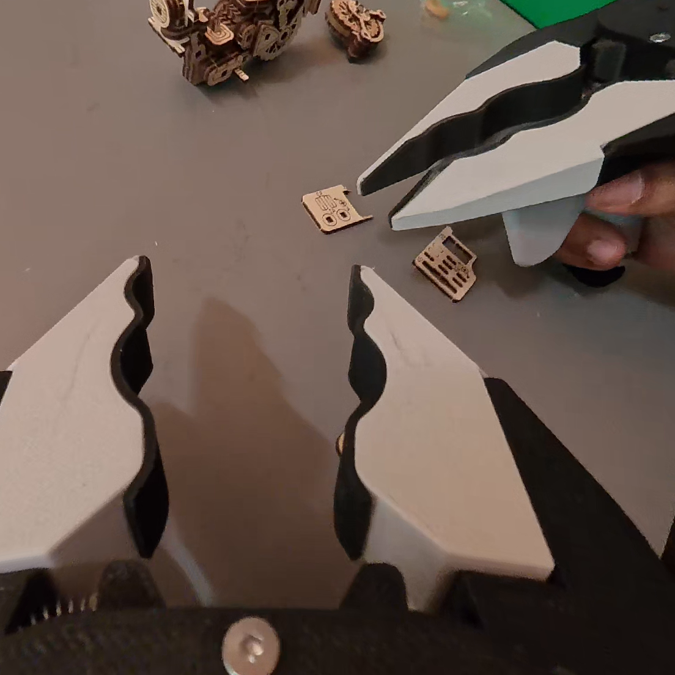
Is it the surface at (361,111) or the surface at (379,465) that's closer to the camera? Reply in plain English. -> Between the surface at (361,111) and the surface at (379,465), the one that comes first in depth is the surface at (379,465).
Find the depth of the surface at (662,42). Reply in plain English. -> The surface at (662,42) appears at a camera distance of 18.8 centimeters.
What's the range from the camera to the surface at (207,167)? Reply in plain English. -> Relative to the camera, the surface at (207,167) sits at a depth of 21.6 centimeters.
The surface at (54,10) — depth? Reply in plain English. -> Looking through the camera, the surface at (54,10) is about 21.8 centimeters away.
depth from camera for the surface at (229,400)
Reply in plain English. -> From the lens, the surface at (229,400) is about 17.3 centimeters away.
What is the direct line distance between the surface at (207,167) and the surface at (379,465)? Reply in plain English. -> Straight-line distance, the surface at (207,167) to the surface at (379,465): 18.3 centimeters.
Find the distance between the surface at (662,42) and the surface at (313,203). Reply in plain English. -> Taking depth into account, the surface at (662,42) and the surface at (313,203) are 13.7 centimeters apart.
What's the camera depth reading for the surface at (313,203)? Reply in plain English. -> In this image, the depth of the surface at (313,203) is roughly 23.0 centimeters.
